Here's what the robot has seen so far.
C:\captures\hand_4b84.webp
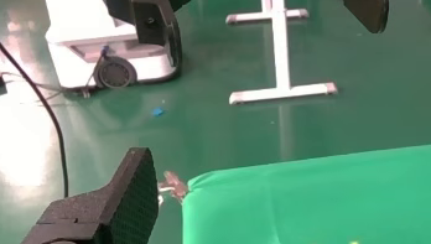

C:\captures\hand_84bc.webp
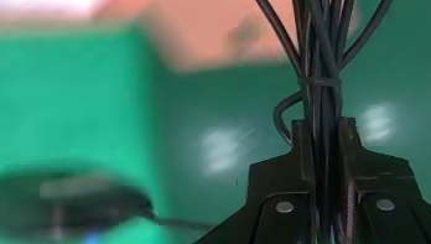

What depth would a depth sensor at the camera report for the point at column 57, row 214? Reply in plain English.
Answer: Approximately 42 centimeters.
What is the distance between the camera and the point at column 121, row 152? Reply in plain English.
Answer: Roughly 45 centimeters.
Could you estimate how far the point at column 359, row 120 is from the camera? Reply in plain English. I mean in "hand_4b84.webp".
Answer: About 206 centimeters.
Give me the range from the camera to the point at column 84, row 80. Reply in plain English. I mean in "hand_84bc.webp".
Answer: It's roughly 43 centimeters from the lens.
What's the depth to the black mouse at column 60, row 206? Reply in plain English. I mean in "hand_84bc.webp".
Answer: I'd estimate 42 centimeters.
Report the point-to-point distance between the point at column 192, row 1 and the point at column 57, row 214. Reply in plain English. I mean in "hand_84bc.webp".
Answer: It's about 21 centimeters.
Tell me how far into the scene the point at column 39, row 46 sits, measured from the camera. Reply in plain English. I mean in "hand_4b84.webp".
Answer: It's 299 centimeters away.
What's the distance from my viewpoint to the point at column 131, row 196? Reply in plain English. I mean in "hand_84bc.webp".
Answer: Estimated at 45 centimeters.
